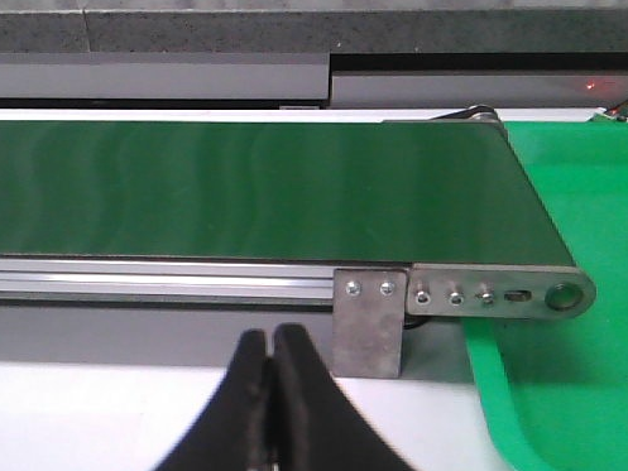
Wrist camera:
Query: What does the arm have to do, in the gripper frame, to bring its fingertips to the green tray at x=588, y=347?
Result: right 161 mm, down 111 mm and forward 181 mm
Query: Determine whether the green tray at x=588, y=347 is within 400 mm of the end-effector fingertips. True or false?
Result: true
